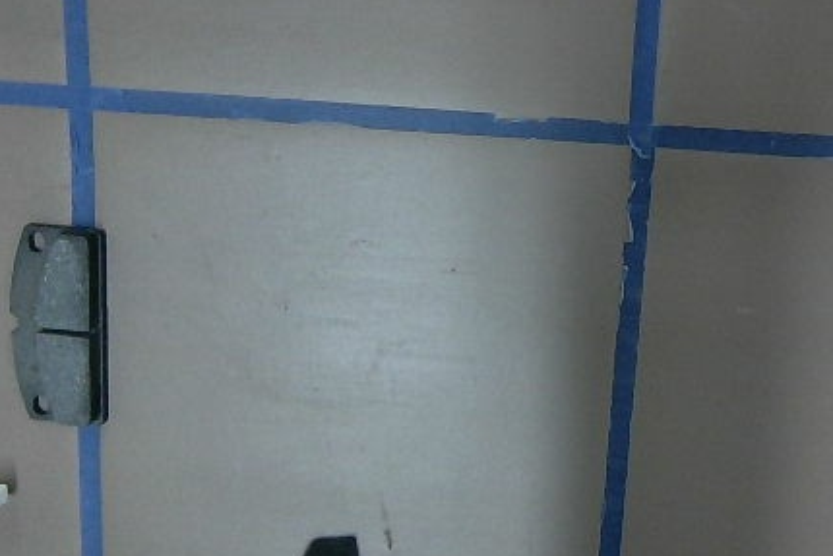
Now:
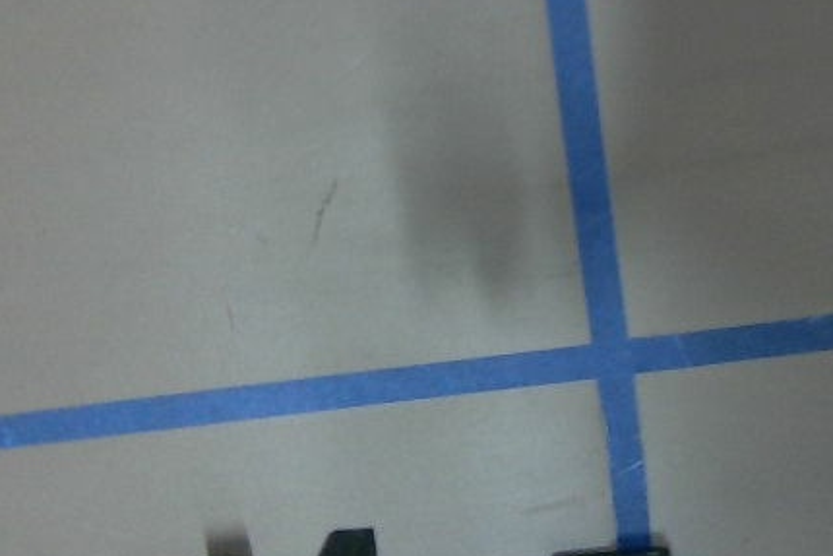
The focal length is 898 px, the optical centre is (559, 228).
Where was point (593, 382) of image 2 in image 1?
[65, 111]
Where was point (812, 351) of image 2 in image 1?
[204, 116]
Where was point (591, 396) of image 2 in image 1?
[63, 120]
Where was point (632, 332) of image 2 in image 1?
[93, 82]
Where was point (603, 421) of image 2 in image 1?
[69, 137]
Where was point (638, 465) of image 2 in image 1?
[89, 172]
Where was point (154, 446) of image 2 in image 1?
out of view
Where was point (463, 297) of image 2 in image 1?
out of view
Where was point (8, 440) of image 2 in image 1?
out of view
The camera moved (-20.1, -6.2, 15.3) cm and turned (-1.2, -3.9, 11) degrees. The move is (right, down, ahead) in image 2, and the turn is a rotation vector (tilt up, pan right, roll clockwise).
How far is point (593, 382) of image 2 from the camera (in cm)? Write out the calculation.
Match in image 1: (65, 111)
Lens distortion: small
Corrected for the turn = (65, 111) rotated by (1.2, 3.9, -11) degrees = (126, 184)
Disparity in x = 126 - 593 = -467 px
Pixels from centre = 126 - 559 = -433 px
Depth = (focal length * move right - pixels from centre * move ahead) / disparity = (898 * (-20.1) - (-433) * 15.3) / (-467) = (-18049.8 - (-6624.9)) / (-467) = -11424.9 / (-467) = 24.5 cm
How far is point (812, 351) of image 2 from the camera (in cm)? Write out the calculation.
Match in image 1: (204, 116)
Lens distortion: small
Corrected for the turn = (204, 116) rotated by (1.2, 3.9, -11) degrees = (256, 163)
Disparity in x = 256 - 812 = -556 px
Pixels from centre = 256 - 559 = -303 px
Depth = (focal length * move right - pixels from centre * move ahead) / disparity = (898 * (-20.1) - (-303) * 15.3) / (-556) = (-18049.8 - (-4635.9)) / (-556) = -13413.9 / (-556) = 24.1 cm
